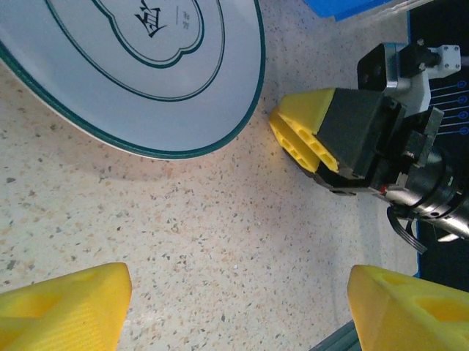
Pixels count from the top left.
Operator: by how far is the teal-lined plate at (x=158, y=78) above or below the gripper axis in the wrist cam image
Report lengths in centimeters.
Robot: Looks like 4.8 cm up.
Operator: What's the camera depth reading for the blue plastic bin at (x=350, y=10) in centimeters?
Robot: About 31.5 cm from the camera.
Operator: What's the approach-axis offset to the teal-lined plate from the fingertips in centimeters?
Robot: Close to 10.6 cm.
Operator: Give me the in-plane correction for aiming the gripper at the blue plastic bin. Report lengths in centimeters.
Robot: 12.3 cm right and 9.4 cm up in the end effector's frame.
